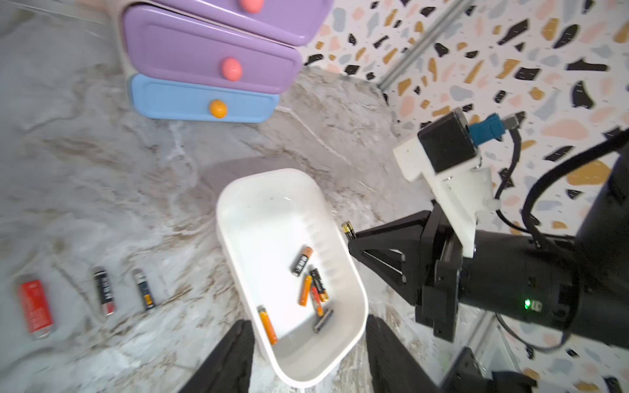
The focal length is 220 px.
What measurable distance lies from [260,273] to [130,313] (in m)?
0.147

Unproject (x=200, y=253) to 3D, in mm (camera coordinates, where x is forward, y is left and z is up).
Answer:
(288, 143, -60)

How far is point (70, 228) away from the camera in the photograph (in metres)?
0.230

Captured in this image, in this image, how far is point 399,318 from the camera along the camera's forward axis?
0.442 metres

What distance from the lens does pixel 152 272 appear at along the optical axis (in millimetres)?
254

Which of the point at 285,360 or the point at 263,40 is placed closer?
the point at 263,40

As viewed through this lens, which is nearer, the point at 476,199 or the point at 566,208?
the point at 476,199

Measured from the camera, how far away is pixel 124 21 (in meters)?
0.187

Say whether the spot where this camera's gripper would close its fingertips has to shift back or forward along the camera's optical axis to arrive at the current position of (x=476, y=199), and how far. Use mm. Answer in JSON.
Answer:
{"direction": "forward", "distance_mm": 54}

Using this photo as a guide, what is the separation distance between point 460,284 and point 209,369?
164 millimetres

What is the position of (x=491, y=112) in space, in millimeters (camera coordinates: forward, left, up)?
(592, -485, 233)

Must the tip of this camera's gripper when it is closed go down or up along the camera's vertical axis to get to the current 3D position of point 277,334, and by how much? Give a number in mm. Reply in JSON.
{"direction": "down", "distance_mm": 117}

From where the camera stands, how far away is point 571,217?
53.0 centimetres

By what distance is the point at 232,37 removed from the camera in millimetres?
230

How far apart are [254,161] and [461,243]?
315 mm

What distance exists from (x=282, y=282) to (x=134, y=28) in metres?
0.310

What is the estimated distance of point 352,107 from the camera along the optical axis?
60.9cm

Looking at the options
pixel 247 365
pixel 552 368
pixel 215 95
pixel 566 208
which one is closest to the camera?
pixel 247 365

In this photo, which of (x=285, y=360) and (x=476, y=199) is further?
(x=285, y=360)

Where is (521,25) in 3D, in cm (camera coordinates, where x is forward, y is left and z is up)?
(52.1, -49.8, 39.8)

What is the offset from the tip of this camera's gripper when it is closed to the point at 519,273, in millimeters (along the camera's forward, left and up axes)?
(46, -134, 9)

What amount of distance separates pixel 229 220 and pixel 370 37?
0.580m

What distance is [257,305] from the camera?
0.302 m

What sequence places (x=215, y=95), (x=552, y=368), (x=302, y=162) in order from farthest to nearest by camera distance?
(x=552, y=368)
(x=302, y=162)
(x=215, y=95)

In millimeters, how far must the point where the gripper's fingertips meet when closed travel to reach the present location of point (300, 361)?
258

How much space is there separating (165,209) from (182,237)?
0.041m

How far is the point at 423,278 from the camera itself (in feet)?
0.550
